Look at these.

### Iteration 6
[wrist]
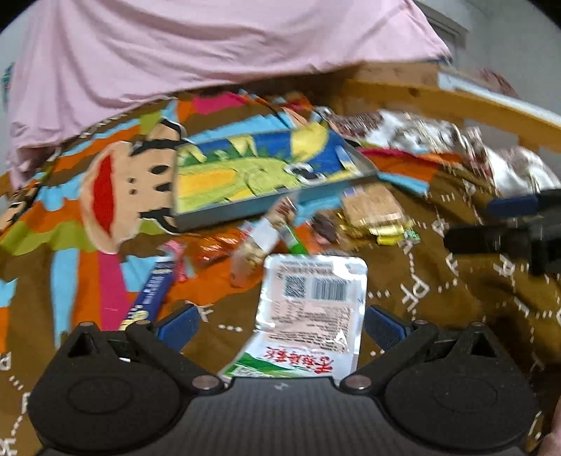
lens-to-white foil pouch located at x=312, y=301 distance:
9.5in.
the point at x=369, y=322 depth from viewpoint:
5.1in.
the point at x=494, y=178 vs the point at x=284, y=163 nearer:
The point at x=494, y=178.
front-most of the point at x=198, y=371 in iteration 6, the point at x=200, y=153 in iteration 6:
The point at x=198, y=371 in iteration 6.

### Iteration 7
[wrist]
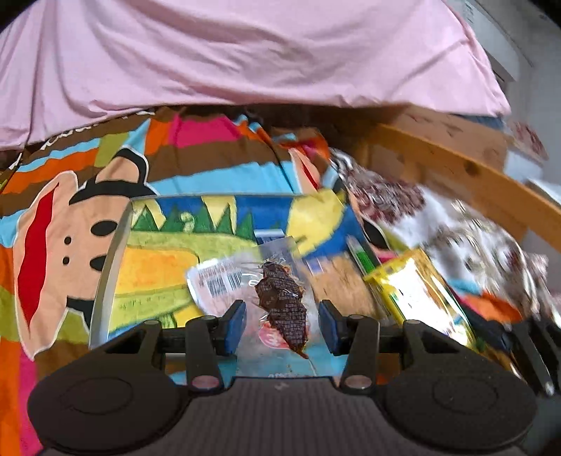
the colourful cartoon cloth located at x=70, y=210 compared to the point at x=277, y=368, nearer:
The point at x=277, y=368.

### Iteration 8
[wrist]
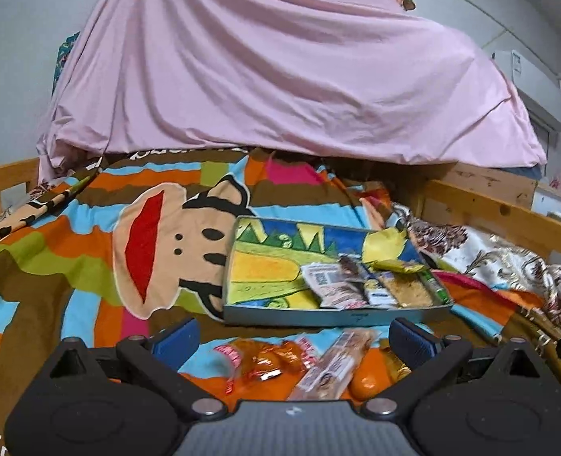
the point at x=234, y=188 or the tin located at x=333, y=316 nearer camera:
The tin located at x=333, y=316.
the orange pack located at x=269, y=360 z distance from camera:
11.8in.

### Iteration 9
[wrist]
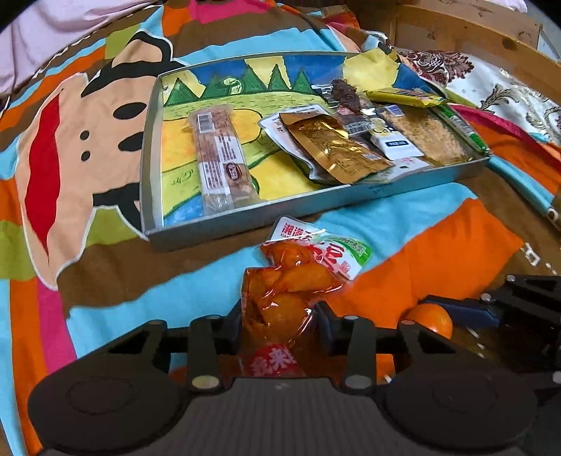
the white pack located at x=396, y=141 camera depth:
8.7in.
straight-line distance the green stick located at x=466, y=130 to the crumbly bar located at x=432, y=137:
1.9in.
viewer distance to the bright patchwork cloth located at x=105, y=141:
9.2in.
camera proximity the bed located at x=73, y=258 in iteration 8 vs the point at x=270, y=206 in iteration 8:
The bed located at x=73, y=258 in iteration 8.
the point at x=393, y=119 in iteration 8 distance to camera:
28.0in.
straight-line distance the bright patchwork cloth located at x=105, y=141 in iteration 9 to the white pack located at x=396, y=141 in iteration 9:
12.5in.
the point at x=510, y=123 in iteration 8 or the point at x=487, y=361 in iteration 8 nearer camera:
The point at x=487, y=361 in iteration 8.
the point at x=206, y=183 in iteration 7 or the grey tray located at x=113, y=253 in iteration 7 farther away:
The point at x=206, y=183 in iteration 7.
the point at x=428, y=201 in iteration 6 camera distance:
13.7in.
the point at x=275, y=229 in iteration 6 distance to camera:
12.3in.
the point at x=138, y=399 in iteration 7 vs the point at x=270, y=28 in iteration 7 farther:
The point at x=270, y=28 in iteration 7.
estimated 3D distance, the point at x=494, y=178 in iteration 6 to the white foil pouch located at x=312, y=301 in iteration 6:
13.7in.
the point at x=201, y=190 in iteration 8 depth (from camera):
23.1in.
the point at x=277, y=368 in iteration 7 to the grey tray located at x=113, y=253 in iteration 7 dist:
10.0in.
